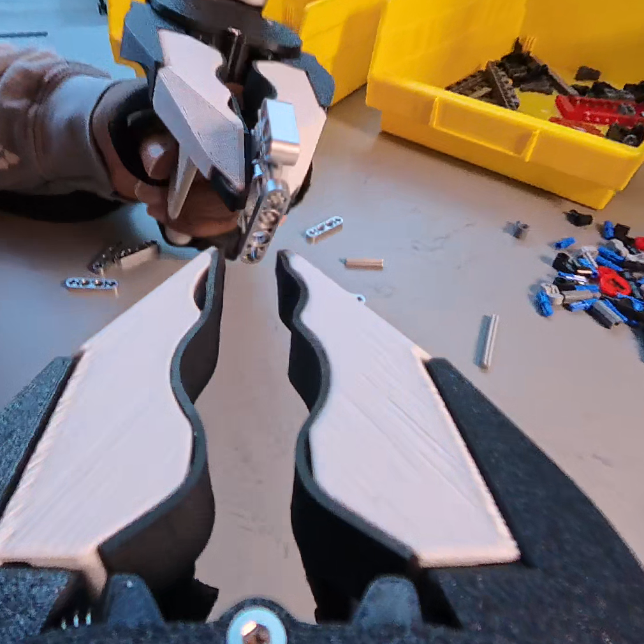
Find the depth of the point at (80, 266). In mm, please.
302
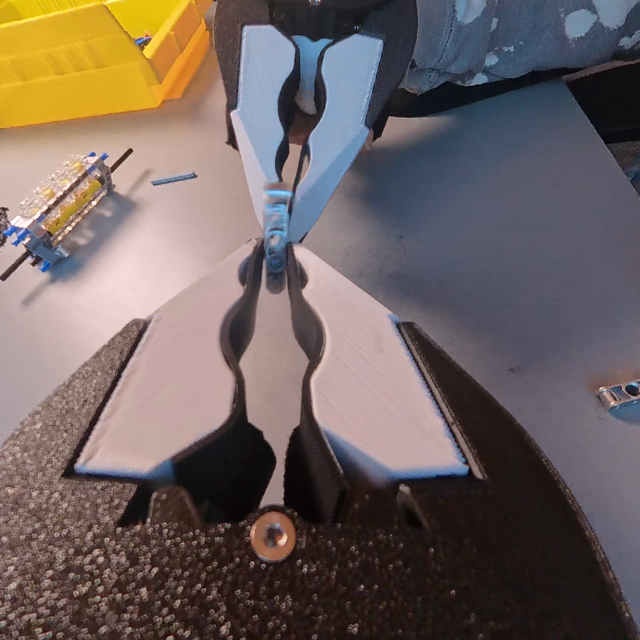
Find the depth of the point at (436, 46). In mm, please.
253
